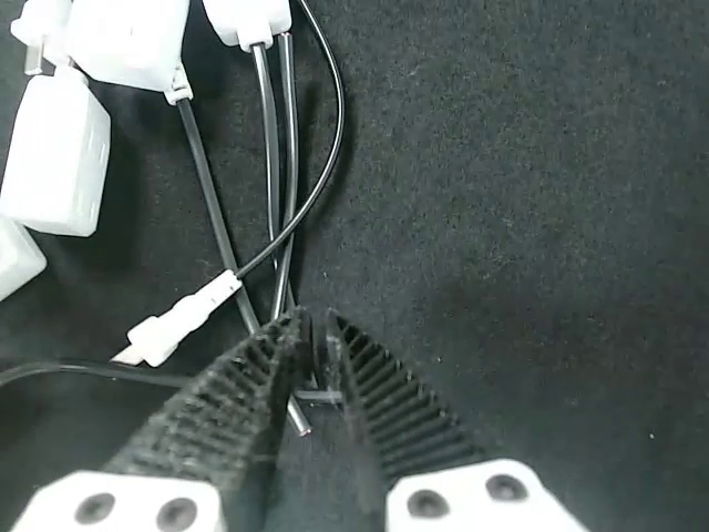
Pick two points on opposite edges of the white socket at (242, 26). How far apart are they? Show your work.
True size ~ 2.6 cm
Endpoints: (213, 26), (290, 26)
Size in pixels = 290 - 213 = 77 px
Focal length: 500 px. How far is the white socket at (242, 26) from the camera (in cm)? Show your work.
Depth = focal length * true size / size in pixels = 500 * 2.6 / 77 = 16.9 cm
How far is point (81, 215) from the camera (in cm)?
16.9
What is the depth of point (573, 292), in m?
0.178
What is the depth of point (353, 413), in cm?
9.9
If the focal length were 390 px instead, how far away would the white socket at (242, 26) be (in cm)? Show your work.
Depth = focal length * true size / size in pixels = 390 * 2.6 / 77 = 13.2 cm
